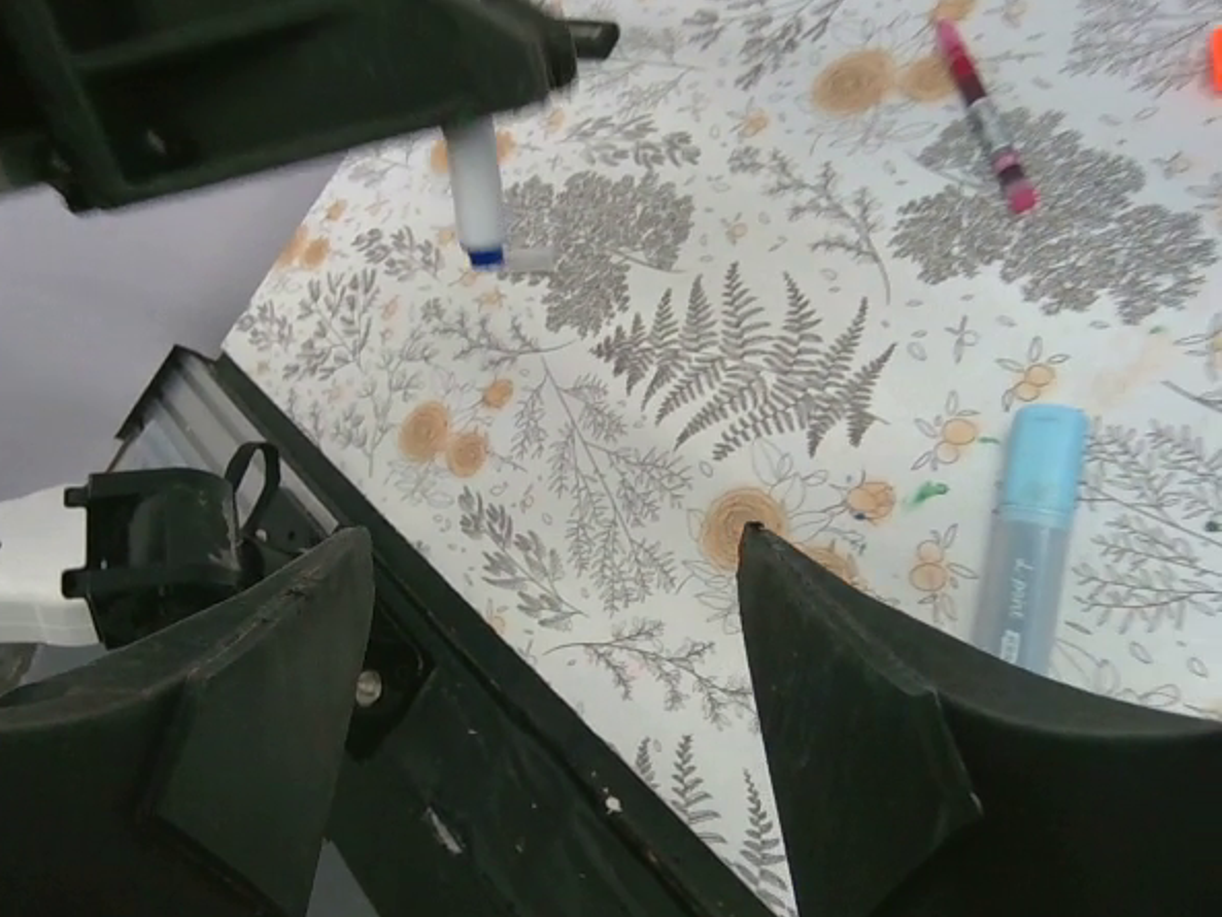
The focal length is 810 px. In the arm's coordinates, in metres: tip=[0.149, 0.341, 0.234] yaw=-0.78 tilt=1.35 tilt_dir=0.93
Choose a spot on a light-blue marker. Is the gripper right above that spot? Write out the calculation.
Light-blue marker: at (1019, 610)
Where the gripper would land: (862, 692)
Gap right in the image ≈ 0.062 m
Gap up in the image ≈ 0.020 m
Image right, in the arm's axes = (cos(yaw), sin(yaw)) = (cos(-0.78), sin(-0.78)) = (0.711, -0.703)
Image up, in the arm's axes = (-sin(yaw), cos(yaw)) = (0.703, 0.711)
Move = gap right × image right + gap up × image up = 0.062 × (0.711, -0.703) + 0.020 × (0.703, 0.711) = (0.058, -0.029) m
Goal = tip + move = (0.149, 0.341) + (0.058, -0.029) = (0.207, 0.312) m
Length of the move = √(0.058² + (-0.029)²) = 0.065 m
Lined up (within 0.02 m)? 0.065 ≥ 0.02, so no
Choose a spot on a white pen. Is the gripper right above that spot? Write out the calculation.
White pen: at (472, 147)
Where the gripper would land: (862, 692)
Gap right in the image ≈ 0.005 m (as if seen from straight overhead; perspective puts the point's pixel left of the landing spot)
Gap up in the image ≈ 0.066 m
Image right, in the arm's axes = (cos(yaw), sin(yaw)) = (cos(-0.78), sin(-0.78)) = (0.711, -0.703)
Image up, in the arm's axes = (-sin(yaw), cos(yaw)) = (0.703, 0.711)
Move = gap right × image right + gap up × image up = 0.005 × (0.711, -0.703) + 0.066 × (0.703, 0.711) = (0.050, 0.043) m
Goal = tip + move = (0.149, 0.341) + (0.050, 0.043) = (0.199, 0.384) m
Length of the move = √(0.050² + 0.043²) = 0.066 m
Lined up (within 0.02 m)? 0.066 ≥ 0.02, so no
